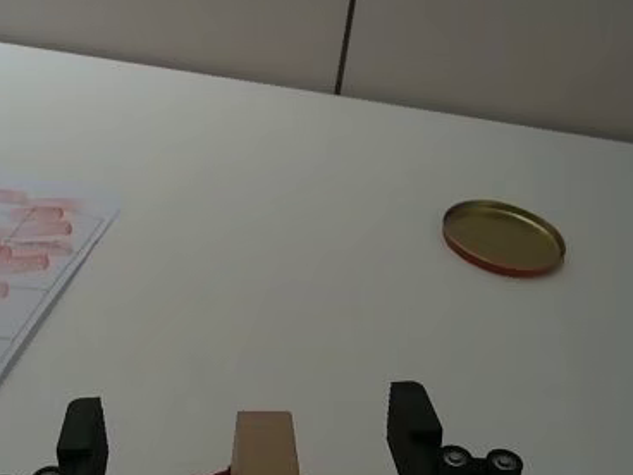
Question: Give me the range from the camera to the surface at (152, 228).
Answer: About 35.1 cm.

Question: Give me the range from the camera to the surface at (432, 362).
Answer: About 30.4 cm.

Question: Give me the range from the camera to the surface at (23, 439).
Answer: About 23.7 cm.

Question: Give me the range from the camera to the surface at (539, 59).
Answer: About 49.3 cm.

